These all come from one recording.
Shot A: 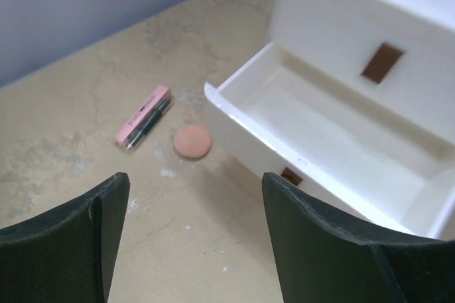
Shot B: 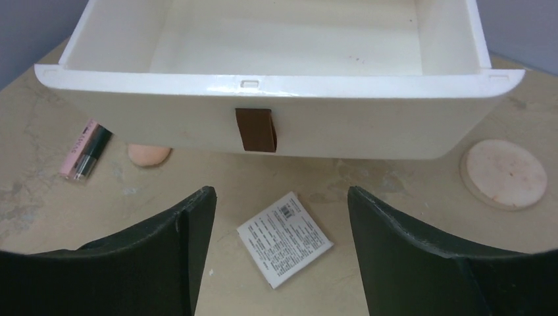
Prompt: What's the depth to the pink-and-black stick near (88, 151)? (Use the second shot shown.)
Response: 38.8cm

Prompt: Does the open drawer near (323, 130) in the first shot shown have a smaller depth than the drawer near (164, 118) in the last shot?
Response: No

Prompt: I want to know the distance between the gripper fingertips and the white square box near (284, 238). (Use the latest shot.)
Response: 18.8cm

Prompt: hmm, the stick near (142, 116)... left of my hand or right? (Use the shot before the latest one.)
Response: Left

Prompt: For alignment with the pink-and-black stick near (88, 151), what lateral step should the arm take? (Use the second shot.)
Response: 26.7cm to the left

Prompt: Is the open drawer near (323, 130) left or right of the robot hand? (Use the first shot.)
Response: Right

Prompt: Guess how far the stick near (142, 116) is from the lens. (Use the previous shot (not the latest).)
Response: 46.6cm

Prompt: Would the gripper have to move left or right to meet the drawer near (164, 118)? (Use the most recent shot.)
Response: Left

